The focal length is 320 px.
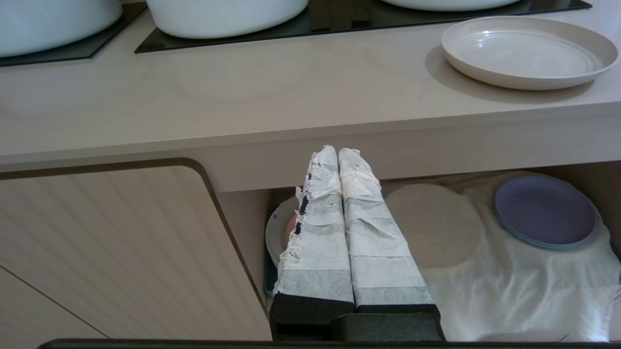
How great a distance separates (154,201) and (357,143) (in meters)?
0.28

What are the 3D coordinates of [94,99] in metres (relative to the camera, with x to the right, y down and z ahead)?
(-0.318, -0.116, 0.456)

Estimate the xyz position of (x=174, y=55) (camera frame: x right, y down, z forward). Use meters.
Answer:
(-0.235, -0.212, 0.537)

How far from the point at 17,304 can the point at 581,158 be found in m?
1.04

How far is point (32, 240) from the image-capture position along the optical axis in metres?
0.49

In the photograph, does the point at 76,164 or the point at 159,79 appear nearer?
the point at 76,164

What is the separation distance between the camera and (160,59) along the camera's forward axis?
533mm

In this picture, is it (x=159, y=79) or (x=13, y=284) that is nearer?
(x=159, y=79)

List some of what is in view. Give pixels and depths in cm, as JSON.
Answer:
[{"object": "small cream-beige plate", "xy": [529, 51], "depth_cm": 44.9}]

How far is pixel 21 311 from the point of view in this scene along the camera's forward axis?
26.28 inches

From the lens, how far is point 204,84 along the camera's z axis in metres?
0.46

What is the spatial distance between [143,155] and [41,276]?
399mm

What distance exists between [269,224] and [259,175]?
40.4 cm

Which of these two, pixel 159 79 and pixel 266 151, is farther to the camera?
pixel 159 79

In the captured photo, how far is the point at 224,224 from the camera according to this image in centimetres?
46.2

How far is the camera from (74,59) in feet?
1.88

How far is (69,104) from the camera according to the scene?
0.45 m

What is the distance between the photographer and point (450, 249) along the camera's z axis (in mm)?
712
